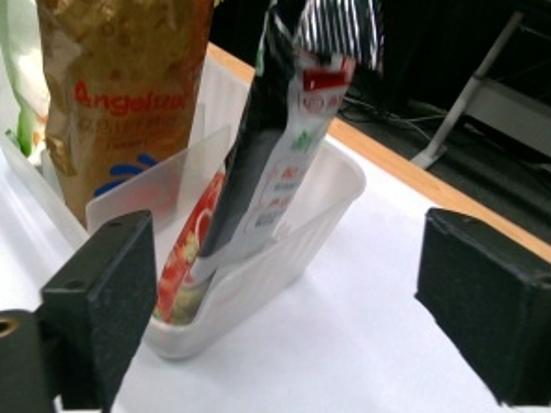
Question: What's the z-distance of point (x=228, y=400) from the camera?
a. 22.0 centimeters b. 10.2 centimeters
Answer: a.

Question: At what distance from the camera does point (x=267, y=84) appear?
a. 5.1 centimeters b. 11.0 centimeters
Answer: b.

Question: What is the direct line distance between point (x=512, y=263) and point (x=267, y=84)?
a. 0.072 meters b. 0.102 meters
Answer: a.

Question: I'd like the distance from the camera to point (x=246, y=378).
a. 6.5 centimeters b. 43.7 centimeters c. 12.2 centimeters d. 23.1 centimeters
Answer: d.

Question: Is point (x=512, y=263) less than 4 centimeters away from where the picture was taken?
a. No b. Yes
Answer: a.

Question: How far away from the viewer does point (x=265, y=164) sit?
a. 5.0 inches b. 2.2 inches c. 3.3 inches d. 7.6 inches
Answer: a.

